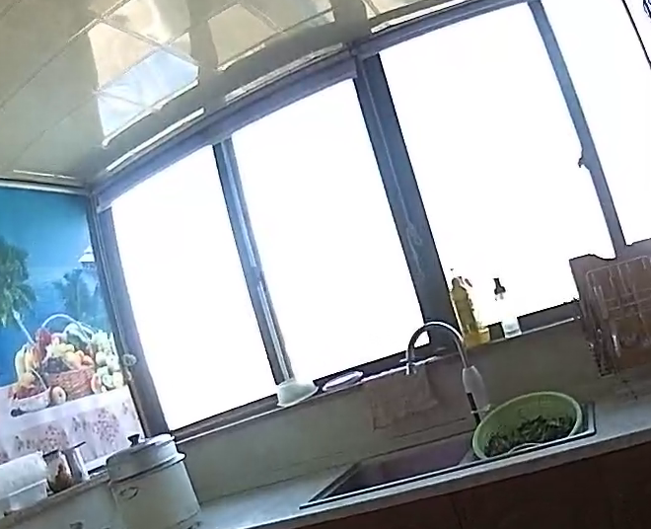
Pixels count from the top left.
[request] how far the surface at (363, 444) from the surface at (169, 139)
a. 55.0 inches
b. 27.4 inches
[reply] a.
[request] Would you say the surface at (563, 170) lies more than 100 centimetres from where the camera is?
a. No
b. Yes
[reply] b.
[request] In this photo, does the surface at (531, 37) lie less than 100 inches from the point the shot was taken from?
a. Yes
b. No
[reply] a.
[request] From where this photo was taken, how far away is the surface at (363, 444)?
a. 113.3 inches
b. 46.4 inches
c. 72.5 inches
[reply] c.
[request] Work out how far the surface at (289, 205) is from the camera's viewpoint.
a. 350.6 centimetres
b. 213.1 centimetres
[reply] b.
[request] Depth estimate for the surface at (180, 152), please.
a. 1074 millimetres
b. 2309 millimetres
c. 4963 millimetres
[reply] b.
